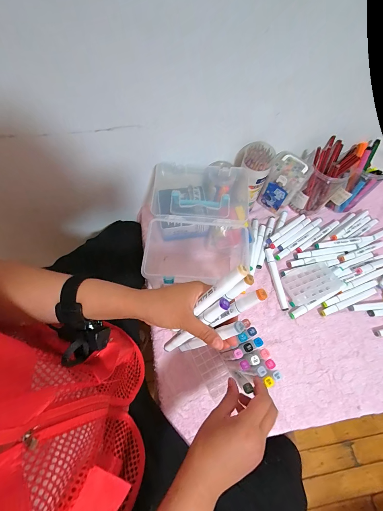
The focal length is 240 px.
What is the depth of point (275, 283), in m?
0.552
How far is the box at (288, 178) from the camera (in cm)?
58.9
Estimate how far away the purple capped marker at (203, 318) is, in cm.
33.3
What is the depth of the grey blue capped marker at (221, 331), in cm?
33.6
